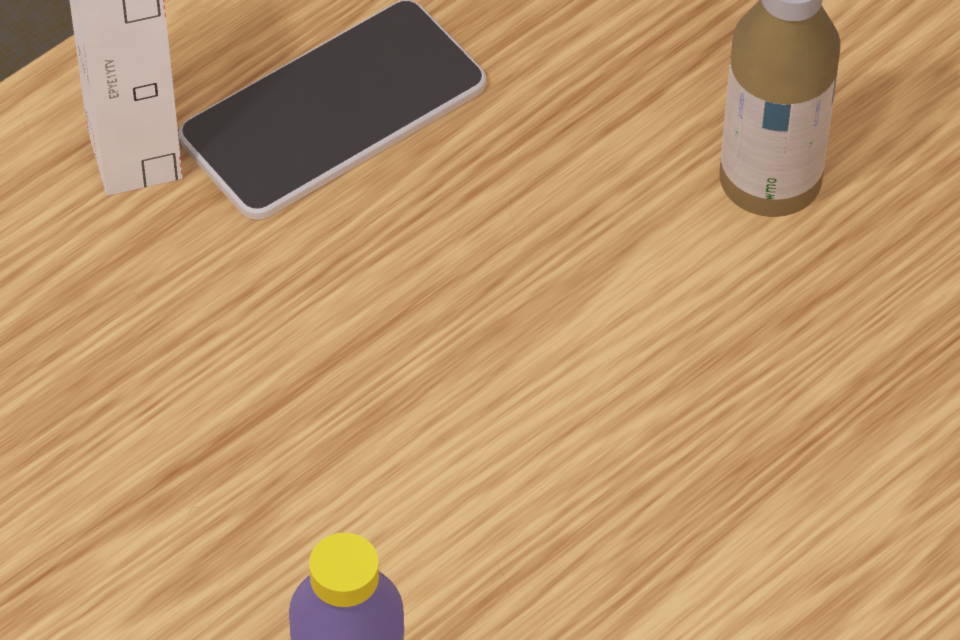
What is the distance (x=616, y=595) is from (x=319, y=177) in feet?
0.943

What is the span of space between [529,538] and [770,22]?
0.277 metres

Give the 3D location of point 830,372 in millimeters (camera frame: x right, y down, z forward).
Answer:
(175, 26, 1764)

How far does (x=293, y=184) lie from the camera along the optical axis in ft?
5.975

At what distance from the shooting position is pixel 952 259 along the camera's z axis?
1.806 meters

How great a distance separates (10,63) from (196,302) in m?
1.171

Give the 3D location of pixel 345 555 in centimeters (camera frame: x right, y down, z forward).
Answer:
(-5.9, 10.3, 153.8)

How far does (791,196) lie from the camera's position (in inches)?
71.21

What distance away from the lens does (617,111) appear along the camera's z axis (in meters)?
1.861

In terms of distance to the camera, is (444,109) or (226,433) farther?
(444,109)

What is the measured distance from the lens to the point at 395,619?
1.562 metres

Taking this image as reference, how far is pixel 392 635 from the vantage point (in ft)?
5.122

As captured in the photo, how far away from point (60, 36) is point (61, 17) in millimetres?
21

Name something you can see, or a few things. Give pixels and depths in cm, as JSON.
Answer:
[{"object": "phone", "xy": [331, 109], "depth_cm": 185.0}]

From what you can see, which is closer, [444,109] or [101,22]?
[101,22]

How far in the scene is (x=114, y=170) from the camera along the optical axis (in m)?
1.811

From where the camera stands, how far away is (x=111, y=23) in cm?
172.0
